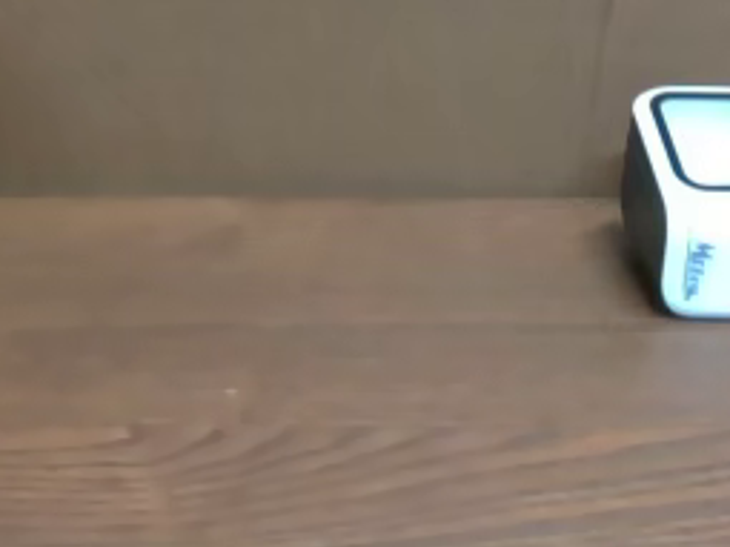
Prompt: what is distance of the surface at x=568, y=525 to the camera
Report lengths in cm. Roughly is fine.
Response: About 35 centimetres.

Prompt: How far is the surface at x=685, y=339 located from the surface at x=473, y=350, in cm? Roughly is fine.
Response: Straight line: 11 centimetres.

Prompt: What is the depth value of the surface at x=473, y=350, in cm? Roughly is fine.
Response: It's 45 centimetres away.

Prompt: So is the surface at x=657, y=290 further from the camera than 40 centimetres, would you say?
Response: Yep

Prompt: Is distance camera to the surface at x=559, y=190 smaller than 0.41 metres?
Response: Nope

